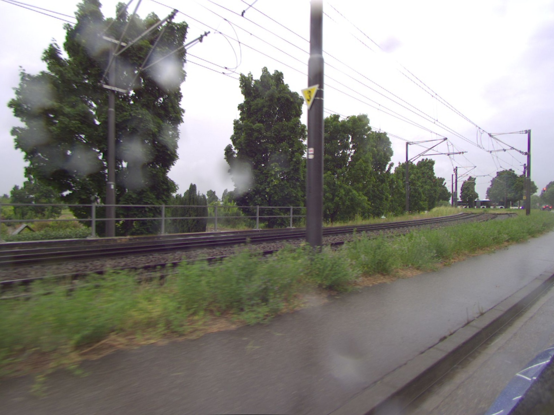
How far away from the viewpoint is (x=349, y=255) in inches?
260

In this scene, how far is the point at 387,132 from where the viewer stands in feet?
125

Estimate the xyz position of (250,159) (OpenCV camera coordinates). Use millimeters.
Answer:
(-1595, -2790, 20559)

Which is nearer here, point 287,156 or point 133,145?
point 133,145

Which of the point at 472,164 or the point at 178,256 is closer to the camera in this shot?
the point at 178,256

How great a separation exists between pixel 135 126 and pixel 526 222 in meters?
17.1

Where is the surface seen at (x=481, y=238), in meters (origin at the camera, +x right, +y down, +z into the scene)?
(5.88, 0.85, 10.42)

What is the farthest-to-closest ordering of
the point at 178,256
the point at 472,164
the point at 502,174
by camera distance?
the point at 502,174 > the point at 472,164 > the point at 178,256

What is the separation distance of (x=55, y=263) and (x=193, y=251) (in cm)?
311

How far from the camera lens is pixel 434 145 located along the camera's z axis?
3378 cm

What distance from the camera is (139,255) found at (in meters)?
8.43

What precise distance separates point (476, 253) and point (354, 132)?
1982 centimetres

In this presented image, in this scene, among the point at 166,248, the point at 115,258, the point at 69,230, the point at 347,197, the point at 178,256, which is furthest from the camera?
the point at 347,197

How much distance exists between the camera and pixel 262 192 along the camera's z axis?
66.3 ft

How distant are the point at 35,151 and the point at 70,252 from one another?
6.58 metres

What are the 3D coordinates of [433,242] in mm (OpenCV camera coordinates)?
(3578, 782, 8222)

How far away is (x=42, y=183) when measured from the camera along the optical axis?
12394 millimetres

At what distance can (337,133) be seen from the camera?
27.4 m

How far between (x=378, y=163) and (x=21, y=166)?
31657 millimetres

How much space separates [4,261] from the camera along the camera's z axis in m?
6.48

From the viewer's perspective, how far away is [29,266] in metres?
6.40

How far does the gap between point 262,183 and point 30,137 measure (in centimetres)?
1171

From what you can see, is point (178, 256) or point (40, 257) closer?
point (40, 257)
